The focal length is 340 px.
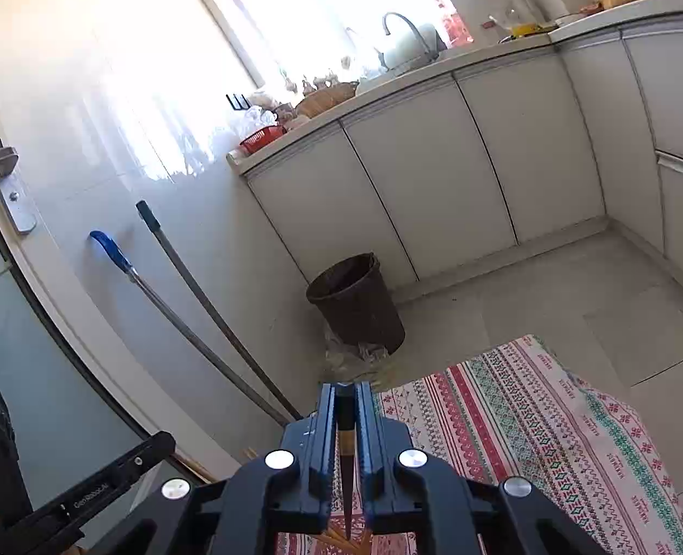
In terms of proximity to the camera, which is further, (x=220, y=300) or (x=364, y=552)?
(x=220, y=300)

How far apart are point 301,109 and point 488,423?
1.165 m

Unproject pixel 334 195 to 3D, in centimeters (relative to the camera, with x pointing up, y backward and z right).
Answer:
(28.5, -113.4, -2.3)

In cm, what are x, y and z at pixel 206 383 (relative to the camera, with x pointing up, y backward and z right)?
(-23.0, -67.8, -30.3)

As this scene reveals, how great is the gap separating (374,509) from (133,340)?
632 millimetres

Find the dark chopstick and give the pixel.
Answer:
[345,475]

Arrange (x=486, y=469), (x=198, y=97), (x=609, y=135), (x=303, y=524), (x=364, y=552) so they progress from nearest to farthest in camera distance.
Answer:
(x=303, y=524)
(x=364, y=552)
(x=486, y=469)
(x=609, y=135)
(x=198, y=97)

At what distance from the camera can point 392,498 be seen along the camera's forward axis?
2.63 inches

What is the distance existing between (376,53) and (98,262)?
1.485m

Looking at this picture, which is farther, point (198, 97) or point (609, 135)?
point (198, 97)

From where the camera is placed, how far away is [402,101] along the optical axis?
948 mm

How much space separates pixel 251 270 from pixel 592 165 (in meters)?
1.231

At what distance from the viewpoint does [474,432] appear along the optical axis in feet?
1.316

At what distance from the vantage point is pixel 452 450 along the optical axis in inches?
15.54

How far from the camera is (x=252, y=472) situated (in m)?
0.069

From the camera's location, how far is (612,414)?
0.996 ft

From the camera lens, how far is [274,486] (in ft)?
0.219

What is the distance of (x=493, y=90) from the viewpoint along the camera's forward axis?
87.1cm
